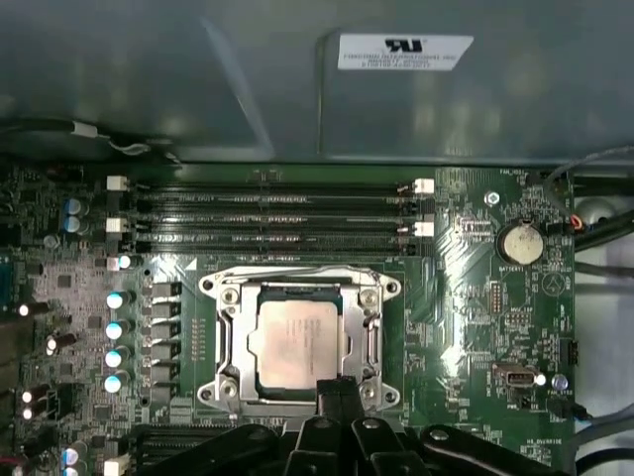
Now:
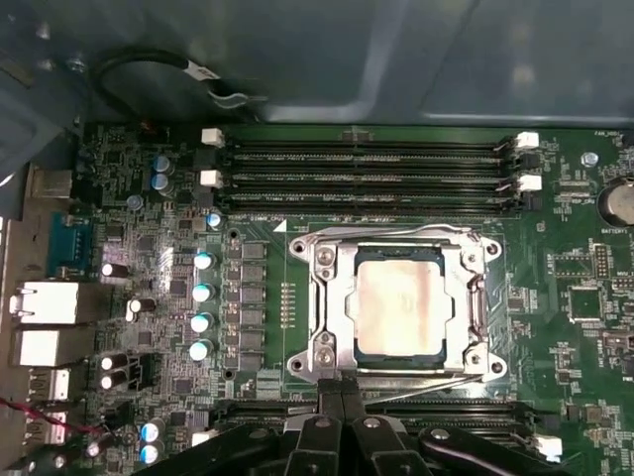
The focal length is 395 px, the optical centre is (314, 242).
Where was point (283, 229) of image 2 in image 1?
[194, 267]
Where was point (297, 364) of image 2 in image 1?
[207, 393]
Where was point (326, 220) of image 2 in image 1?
[234, 259]
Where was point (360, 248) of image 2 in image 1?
[263, 287]
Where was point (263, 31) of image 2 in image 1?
[133, 106]
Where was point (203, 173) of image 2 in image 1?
[108, 220]
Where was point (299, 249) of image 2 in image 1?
[208, 287]
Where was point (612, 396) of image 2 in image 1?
[497, 421]
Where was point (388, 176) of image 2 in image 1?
[294, 216]
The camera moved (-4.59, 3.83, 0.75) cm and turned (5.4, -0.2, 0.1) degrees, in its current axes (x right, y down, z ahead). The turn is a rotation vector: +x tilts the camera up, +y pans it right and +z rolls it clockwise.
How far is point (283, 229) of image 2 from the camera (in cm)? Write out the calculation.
Match in image 1: (194, 267)
Lens distortion: small
With the camera's turn undone = (194, 267) rotated by (-5.4, 0.2, -0.1) degrees = (194, 305)
Parallax in x = 194 - 283 = -89 px
Pixels from centre = 194 - 314 = -120 px
Depth = (focal length * move right - pixels from centre * move ahead) / parallax = (395 * (-4.59) - (-120) * 0.75) / (-89) = (-1813.05 - (-90)) / (-89) = -1723.05 / (-89) = 19.4 cm
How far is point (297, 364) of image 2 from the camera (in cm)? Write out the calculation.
Match in image 1: (207, 393)
Lens distortion: small
With the camera's turn undone = (207, 393) rotated by (-5.4, 0.2, -0.1) degrees = (204, 437)
Parallax in x = 204 - 297 = -93 px
Pixels from centre = 204 - 314 = -110 px
Depth = (focal length * move right - pixels from centre * move ahead) / parallax = (395 * (-4.59) - (-110) * 0.75) / (-93) = (-1813.05 - (-82.5)) / (-93) = -1730.55 / (-93) = 18.6 cm
